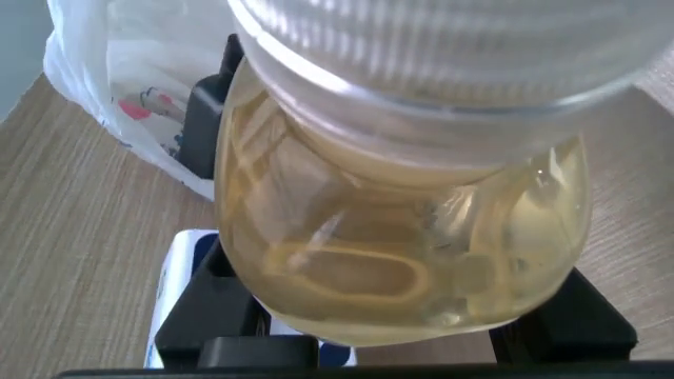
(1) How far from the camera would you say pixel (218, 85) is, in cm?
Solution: Pixel (218, 85) sits about 24.7 centimeters away.
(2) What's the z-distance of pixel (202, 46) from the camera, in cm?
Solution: Its depth is about 36.0 centimeters.
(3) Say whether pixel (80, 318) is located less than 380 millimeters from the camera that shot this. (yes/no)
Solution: yes
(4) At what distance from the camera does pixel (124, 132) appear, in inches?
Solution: Roughly 9.9 inches.
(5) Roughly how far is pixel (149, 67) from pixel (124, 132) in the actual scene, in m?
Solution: My estimate is 0.133 meters.
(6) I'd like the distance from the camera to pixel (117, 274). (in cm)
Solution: About 23.1 centimeters from the camera.
